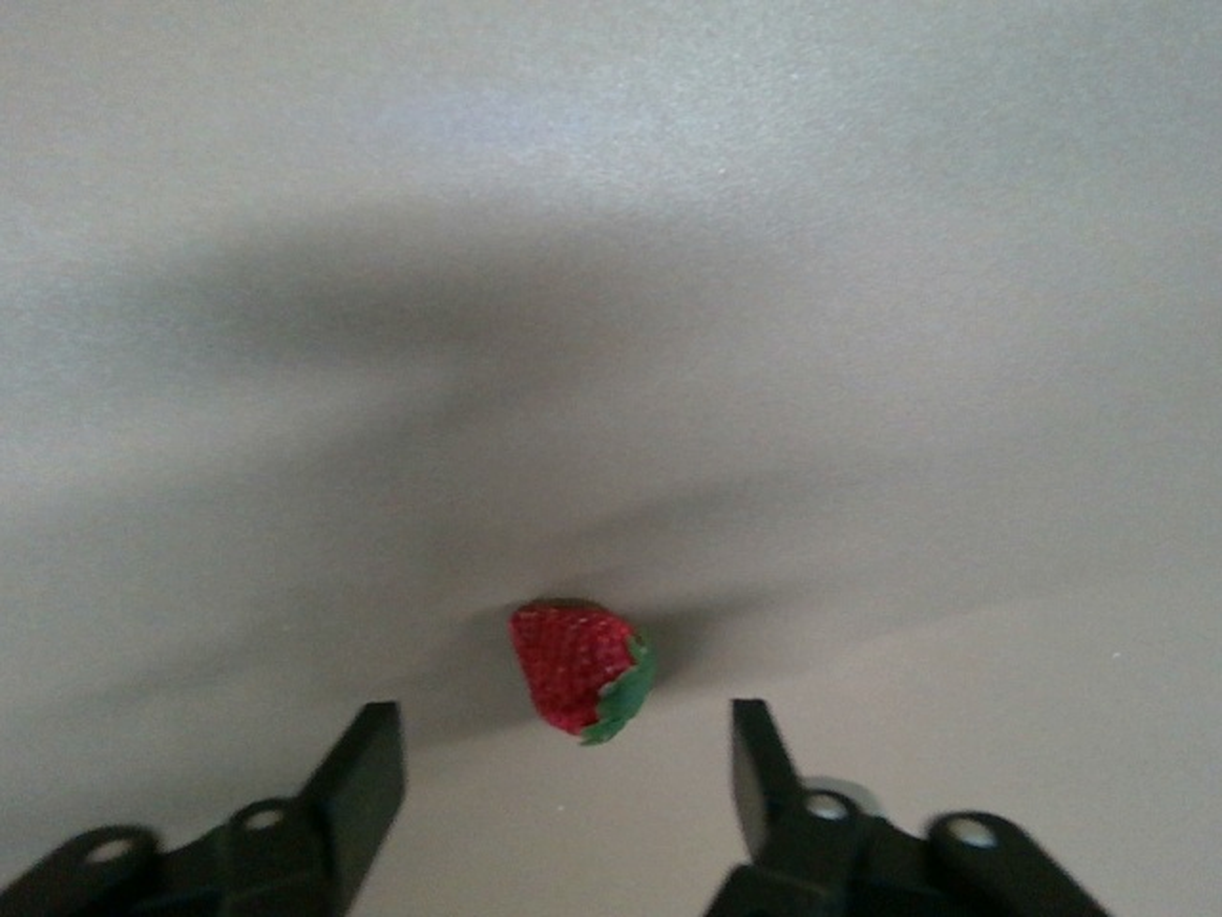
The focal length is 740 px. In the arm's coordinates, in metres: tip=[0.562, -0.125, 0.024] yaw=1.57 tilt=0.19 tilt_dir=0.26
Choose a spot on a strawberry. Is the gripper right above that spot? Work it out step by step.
Strawberry: at (587, 667)
Where the gripper would land: (567, 717)
Gap right in the image ≈ 0.005 m
Gap up in the image ≈ 0.011 m
Image right, in the arm's axes = (cos(yaw), sin(yaw)) = (cos(1.57), sin(1.57)) = (0.001, 1.000)
Image up, in the arm's axes = (-sin(yaw), cos(yaw)) = (-1.000, 0.001)
Move = gap right * image right + gap up * image up = 0.005 * (0.001, 1.000) + 0.011 * (-1.000, 0.001) = (-0.011, 0.005) m
New position = tip + move = (0.562, -0.125) + (-0.011, 0.005) = (0.551, -0.120) m
Length of the move = sqrt((-0.011)^2 + 0.005^2) = 0.012 m
Lined up (within 0.02 m)? 0.012 < 0.02, so yes
